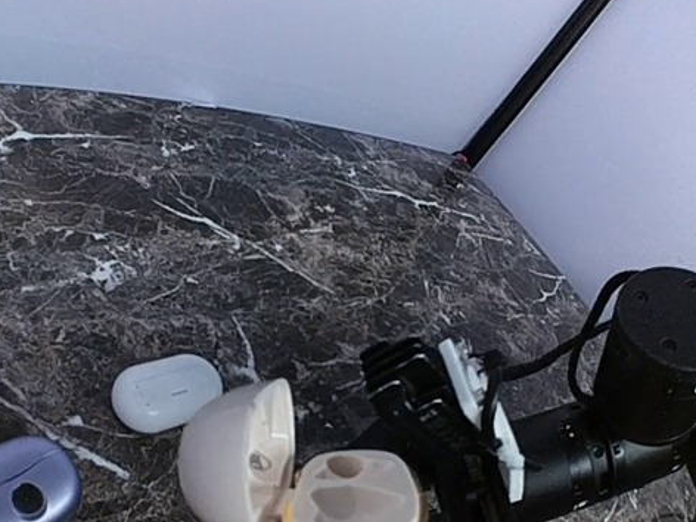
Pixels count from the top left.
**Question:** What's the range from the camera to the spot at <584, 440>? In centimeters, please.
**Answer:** 21.2 centimeters.

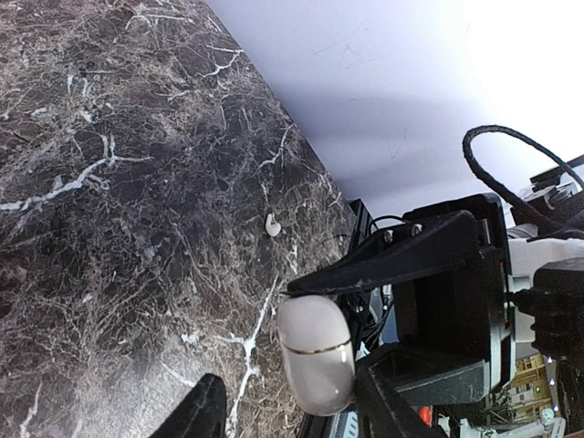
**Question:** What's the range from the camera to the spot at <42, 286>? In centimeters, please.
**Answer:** 16.2 centimeters.

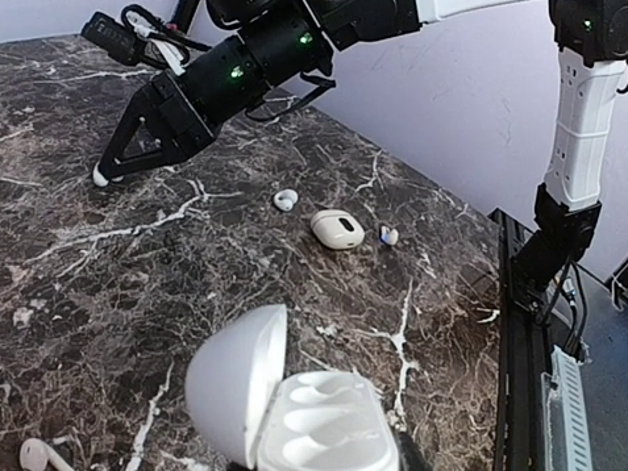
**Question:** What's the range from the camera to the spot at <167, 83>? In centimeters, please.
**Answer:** 29.4 centimeters.

